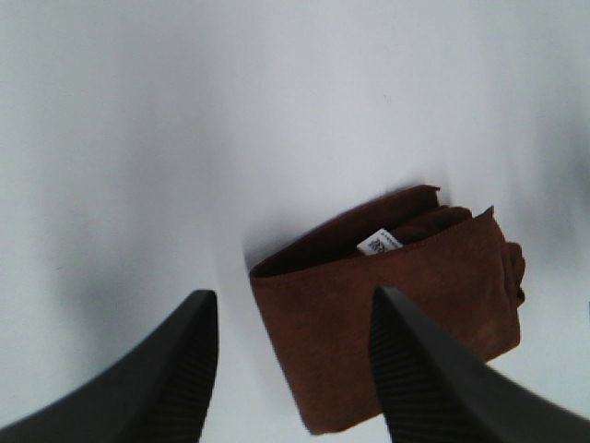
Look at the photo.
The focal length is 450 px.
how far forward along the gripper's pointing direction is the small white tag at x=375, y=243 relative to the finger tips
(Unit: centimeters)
approximately 17 cm
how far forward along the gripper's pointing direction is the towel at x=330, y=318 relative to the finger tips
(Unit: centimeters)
approximately 11 cm
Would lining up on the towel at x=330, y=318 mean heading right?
yes
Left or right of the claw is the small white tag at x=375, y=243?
right
